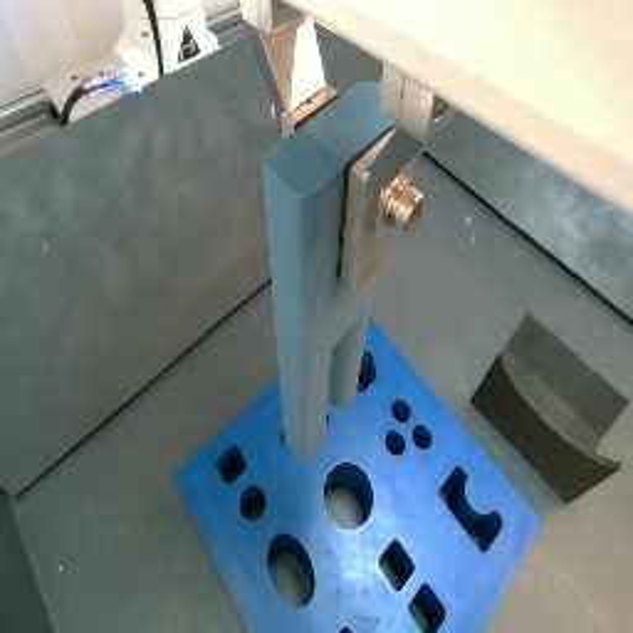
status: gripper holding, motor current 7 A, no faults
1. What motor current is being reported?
7 A
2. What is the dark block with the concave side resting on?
The grey floor surface
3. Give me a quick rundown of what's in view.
A metal two-jaw gripper is holding a grey-blue two-pronged piece above a blue board with variously shaped holes. A dark block with a curved cutout sits off to the right on a grey surface. Grey panels surround the area, and part of a white machine with a warning triangle shows at the top left.
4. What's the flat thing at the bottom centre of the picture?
A blue board with shaped holes
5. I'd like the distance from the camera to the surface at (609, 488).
About 397 mm.
